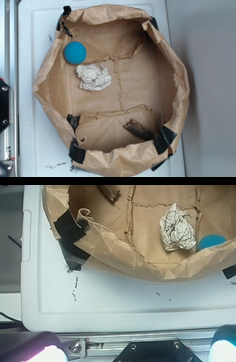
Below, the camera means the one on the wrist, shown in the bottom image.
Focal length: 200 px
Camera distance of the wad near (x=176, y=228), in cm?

Roughly 26.6 cm.

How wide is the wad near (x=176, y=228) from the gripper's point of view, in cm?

Roughly 4.2 cm.

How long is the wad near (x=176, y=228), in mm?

Roughly 60 mm.

